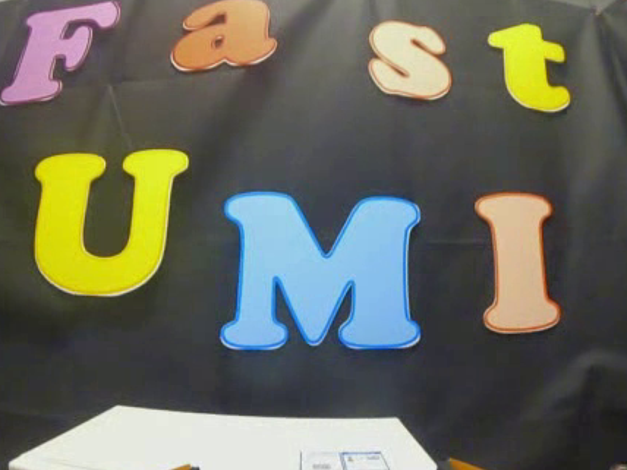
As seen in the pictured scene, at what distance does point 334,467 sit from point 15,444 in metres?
0.669

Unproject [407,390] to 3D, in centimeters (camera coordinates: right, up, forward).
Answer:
(16.1, -30.0, 76.2)

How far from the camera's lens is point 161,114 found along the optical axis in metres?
0.888

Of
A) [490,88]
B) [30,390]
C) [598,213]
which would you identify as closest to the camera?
[30,390]

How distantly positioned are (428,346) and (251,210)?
1.344ft

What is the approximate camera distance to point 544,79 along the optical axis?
3.087ft

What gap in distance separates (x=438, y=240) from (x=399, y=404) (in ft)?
1.105

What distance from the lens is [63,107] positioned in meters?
0.881

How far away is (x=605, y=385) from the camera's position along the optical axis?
0.715 metres

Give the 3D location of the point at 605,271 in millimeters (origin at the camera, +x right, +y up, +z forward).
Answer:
(553, -67, 787)

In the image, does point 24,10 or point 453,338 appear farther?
point 24,10

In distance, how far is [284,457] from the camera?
404 millimetres

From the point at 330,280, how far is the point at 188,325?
259mm

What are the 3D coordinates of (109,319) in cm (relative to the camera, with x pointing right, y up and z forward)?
(-35.8, -16.3, 77.3)

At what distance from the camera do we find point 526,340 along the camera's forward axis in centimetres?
78.4

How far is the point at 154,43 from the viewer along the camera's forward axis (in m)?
0.939

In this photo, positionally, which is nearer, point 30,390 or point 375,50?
point 30,390

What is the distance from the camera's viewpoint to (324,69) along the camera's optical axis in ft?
3.016

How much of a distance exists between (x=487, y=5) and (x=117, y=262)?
107.4cm

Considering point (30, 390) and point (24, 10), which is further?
point (24, 10)

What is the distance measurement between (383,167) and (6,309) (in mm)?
760

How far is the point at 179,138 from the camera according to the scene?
874mm

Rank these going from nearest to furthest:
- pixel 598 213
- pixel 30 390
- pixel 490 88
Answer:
1. pixel 30 390
2. pixel 598 213
3. pixel 490 88
